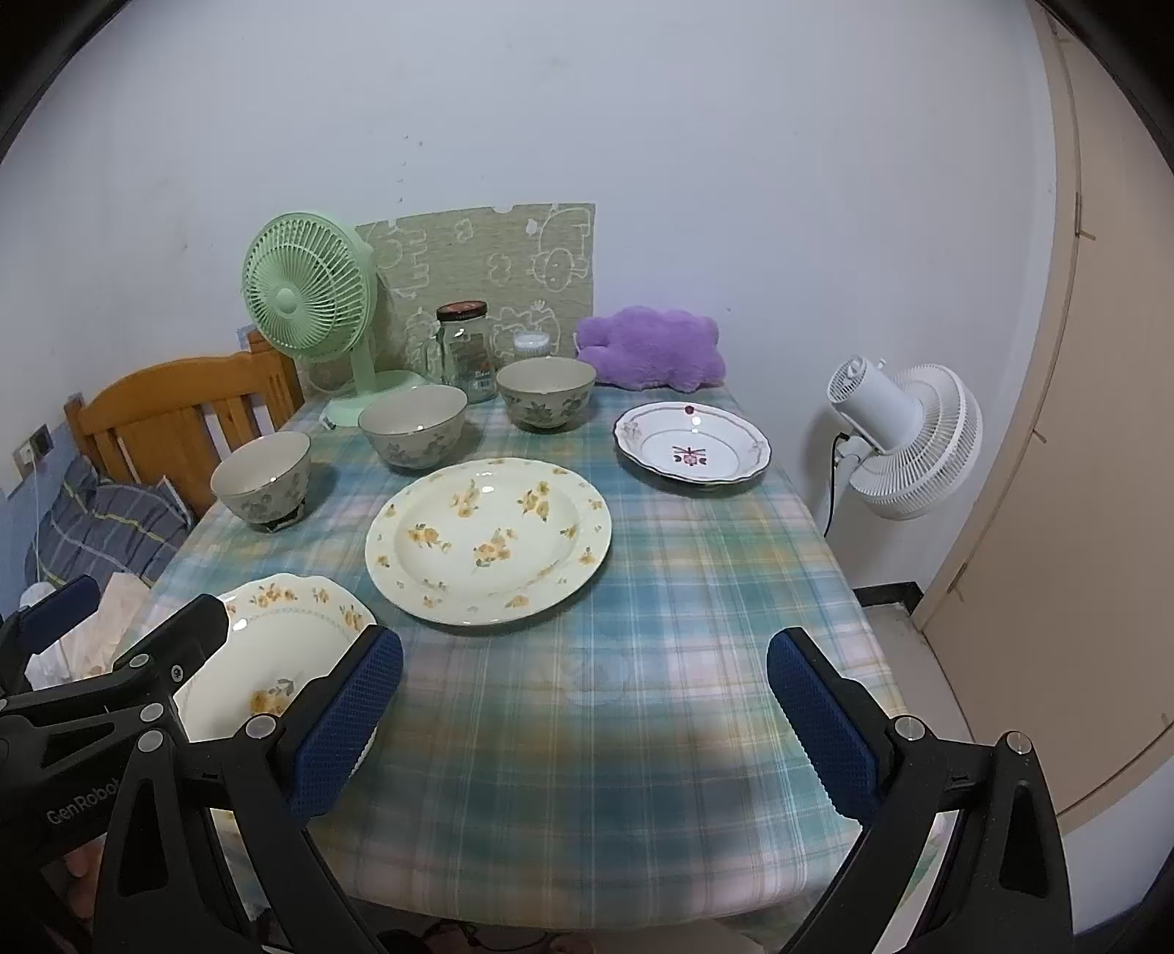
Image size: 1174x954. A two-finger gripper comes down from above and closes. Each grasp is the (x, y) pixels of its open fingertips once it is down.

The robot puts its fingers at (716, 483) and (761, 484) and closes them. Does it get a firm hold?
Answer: No

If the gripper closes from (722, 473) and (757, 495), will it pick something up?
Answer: Yes

